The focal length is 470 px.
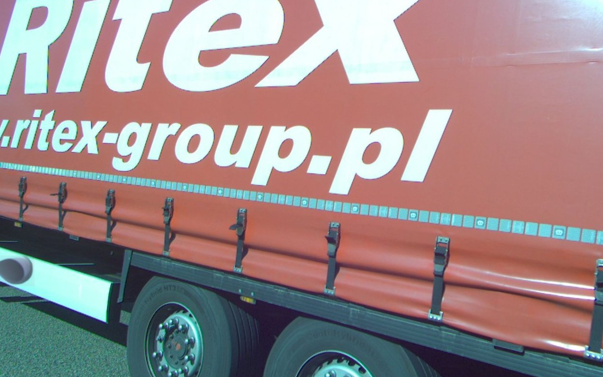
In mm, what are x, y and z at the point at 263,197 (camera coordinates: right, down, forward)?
(-249, 63, 3250)

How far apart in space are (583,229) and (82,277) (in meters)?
8.10

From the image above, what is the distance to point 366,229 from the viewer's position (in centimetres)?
279

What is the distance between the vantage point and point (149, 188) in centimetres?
334

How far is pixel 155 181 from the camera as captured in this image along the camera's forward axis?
10.8ft

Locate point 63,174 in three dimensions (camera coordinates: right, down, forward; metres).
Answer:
(-1.89, -0.10, 4.02)

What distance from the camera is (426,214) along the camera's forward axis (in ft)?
6.94

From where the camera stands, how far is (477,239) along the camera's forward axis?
2317 mm

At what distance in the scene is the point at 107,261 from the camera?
4.38 m

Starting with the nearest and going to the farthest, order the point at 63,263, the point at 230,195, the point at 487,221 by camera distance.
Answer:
the point at 487,221 → the point at 230,195 → the point at 63,263

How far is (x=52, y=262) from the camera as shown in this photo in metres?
7.63

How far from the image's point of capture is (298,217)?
3.03 meters

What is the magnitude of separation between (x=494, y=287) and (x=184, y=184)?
198 cm

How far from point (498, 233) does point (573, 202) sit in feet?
1.73

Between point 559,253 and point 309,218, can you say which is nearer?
point 559,253

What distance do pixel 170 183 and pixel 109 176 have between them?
756mm

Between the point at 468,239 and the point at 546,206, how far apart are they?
435 millimetres

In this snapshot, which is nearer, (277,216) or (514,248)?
(514,248)

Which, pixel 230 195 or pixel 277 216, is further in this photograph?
pixel 277 216

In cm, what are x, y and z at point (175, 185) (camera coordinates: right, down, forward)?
(-86, -1, 338)

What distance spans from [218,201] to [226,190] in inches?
18.4

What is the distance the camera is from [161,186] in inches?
129

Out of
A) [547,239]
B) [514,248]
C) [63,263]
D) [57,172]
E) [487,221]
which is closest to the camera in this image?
[547,239]
